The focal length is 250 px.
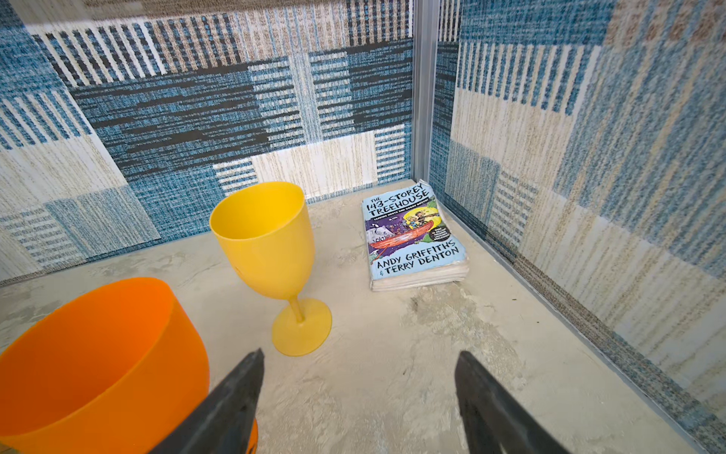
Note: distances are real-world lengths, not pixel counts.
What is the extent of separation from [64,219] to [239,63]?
401 mm

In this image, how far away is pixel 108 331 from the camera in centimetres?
16.6

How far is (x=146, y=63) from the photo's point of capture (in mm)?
384

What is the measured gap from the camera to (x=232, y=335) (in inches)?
12.53

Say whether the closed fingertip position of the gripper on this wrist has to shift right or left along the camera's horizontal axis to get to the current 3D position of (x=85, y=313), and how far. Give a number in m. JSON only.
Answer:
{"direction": "left", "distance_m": 0.170}

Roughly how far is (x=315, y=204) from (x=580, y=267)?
16.78 inches

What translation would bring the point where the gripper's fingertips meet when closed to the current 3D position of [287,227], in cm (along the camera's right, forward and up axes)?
(-5.6, 10.3, 4.9)

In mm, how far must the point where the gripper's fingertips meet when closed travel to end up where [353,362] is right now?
204

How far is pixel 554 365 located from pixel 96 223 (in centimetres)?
71.9

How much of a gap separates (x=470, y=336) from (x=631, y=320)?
16.1 cm

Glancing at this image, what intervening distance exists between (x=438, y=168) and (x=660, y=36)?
1.181 feet

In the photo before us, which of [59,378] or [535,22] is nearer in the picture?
[59,378]

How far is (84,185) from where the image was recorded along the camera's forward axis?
17.05 inches

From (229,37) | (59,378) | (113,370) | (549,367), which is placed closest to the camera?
(59,378)

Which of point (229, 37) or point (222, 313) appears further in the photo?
point (229, 37)

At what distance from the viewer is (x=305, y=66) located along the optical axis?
0.446 meters

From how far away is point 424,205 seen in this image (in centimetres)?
43.0

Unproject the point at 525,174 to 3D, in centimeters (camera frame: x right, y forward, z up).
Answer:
(22.8, 34.8, 6.4)

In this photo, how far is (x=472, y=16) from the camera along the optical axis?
370mm

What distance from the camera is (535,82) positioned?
11.90 inches

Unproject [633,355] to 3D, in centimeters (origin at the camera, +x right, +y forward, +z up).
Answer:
(29.2, 27.0, -12.9)

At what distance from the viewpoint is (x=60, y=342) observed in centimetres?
14.9

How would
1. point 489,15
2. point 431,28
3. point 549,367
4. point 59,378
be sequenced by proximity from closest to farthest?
point 59,378, point 549,367, point 489,15, point 431,28

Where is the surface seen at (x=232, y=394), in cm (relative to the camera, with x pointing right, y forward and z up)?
(-3.7, 7.4, -4.6)

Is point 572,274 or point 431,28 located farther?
point 431,28

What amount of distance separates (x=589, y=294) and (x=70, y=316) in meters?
0.470

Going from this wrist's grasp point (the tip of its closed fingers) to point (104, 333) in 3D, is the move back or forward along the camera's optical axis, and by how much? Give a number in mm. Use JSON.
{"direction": "forward", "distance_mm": 69}
